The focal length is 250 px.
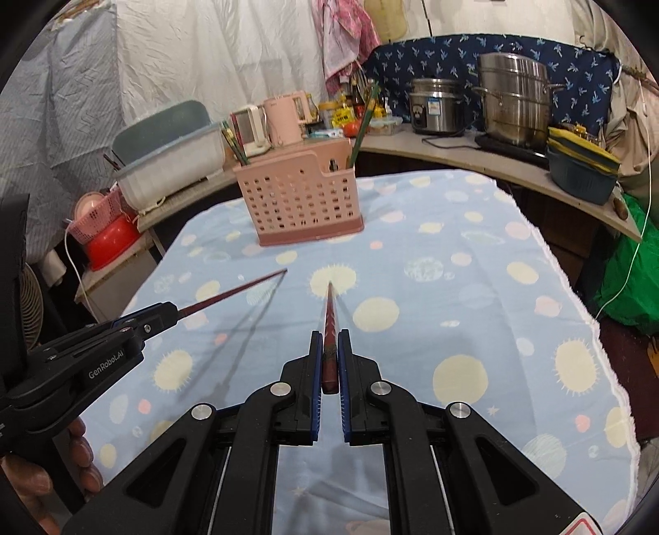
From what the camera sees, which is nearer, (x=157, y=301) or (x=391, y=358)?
(x=391, y=358)

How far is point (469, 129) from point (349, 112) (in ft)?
2.06

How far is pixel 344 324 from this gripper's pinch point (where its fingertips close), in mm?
151

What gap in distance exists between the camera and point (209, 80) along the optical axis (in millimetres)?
757

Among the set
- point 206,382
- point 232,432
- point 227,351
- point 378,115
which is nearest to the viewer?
point 232,432

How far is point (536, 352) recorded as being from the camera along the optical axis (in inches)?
7.24

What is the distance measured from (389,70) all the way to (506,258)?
1.41m

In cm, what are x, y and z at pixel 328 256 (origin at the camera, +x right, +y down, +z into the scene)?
(-0.4, -3.1, 38.4)

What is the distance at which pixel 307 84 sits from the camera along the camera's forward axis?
3.518ft

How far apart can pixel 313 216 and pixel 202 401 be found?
310 mm

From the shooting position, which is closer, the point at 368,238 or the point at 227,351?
the point at 227,351

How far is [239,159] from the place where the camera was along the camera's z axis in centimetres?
38.7

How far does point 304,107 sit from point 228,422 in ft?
3.77

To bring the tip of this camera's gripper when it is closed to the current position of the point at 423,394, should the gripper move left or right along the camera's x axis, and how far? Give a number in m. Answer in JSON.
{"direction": "right", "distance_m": 0.079}

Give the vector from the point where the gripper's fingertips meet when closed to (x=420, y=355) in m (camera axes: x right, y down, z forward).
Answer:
(0.084, 0.039, 0.097)

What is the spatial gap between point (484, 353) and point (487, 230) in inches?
9.21

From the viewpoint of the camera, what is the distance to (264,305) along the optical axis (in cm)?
32.8

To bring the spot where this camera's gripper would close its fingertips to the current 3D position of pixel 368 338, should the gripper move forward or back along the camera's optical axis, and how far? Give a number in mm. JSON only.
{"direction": "forward", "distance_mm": 129}

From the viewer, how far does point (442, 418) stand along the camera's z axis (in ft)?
0.21

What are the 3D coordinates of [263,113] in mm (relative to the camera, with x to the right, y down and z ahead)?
(-278, -669, 864)

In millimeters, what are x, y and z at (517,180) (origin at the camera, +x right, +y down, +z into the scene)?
(479, -251, 497)

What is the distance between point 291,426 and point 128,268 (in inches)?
33.86

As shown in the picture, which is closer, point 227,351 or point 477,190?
point 227,351

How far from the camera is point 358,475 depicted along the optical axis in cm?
15.2

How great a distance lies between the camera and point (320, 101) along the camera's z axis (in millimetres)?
1162

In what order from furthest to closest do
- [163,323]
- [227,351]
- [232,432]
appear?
[227,351]
[163,323]
[232,432]

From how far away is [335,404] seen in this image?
210mm
